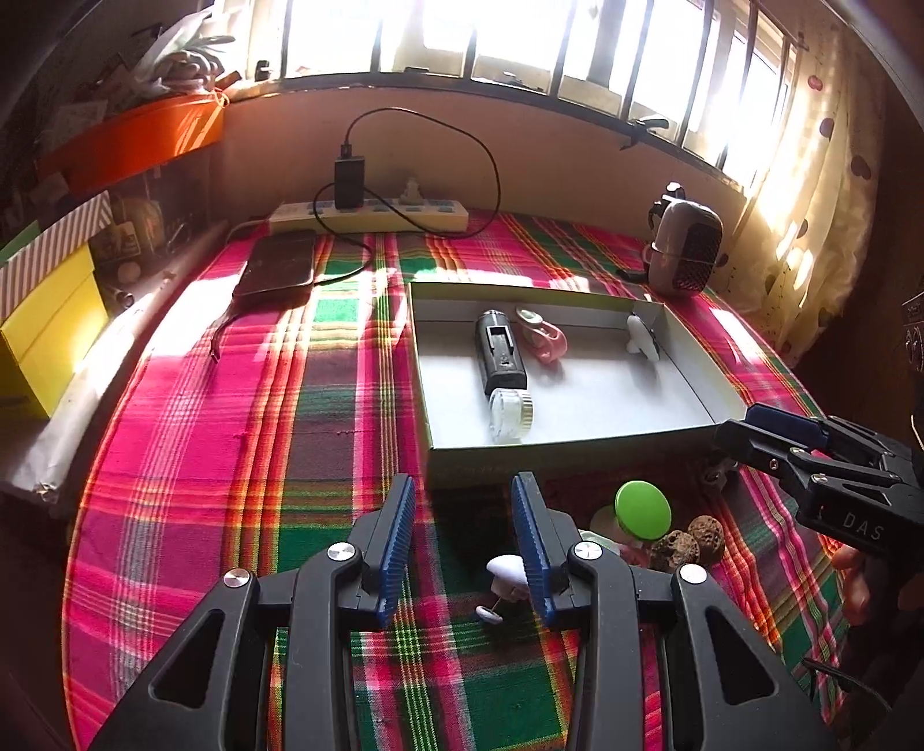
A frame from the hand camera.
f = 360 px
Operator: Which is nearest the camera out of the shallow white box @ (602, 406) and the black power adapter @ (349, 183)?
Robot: The shallow white box.
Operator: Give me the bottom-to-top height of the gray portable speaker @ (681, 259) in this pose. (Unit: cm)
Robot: 12.1 centimeters.
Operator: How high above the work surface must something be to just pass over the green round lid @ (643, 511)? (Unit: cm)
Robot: 3.0 centimeters.
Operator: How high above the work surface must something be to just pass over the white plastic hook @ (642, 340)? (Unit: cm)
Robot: 3.2 centimeters.
